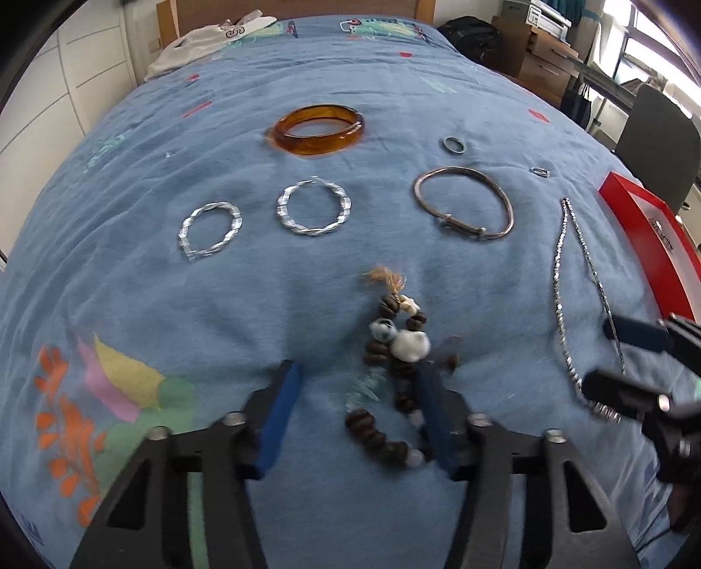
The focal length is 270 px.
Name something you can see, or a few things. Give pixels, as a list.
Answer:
- black bag [469,31]
- dark chair [657,145]
- beaded bracelet [394,345]
- thin metal bangle [464,201]
- amber bangle [319,128]

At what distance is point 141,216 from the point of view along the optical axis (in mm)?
142

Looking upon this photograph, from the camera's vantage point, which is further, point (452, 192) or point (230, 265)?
point (452, 192)

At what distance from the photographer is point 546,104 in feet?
1.404

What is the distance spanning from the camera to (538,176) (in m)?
0.186

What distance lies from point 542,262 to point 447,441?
0.130 metres

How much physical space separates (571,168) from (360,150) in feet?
0.841

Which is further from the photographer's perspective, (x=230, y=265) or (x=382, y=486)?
(x=230, y=265)

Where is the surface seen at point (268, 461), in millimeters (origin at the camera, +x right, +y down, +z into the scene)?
(-26, 48, 67)

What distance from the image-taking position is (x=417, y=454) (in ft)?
0.309

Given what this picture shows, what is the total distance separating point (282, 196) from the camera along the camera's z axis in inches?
5.82

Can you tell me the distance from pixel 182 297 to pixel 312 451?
97mm

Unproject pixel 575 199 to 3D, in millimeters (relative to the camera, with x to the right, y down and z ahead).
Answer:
(204, -93, 176)

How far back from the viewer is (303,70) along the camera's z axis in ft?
1.030

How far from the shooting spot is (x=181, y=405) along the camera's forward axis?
0.095m

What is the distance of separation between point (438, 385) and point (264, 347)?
0.240ft

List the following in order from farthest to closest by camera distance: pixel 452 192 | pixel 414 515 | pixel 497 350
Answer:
pixel 452 192 → pixel 497 350 → pixel 414 515

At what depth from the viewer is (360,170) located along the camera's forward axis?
167mm
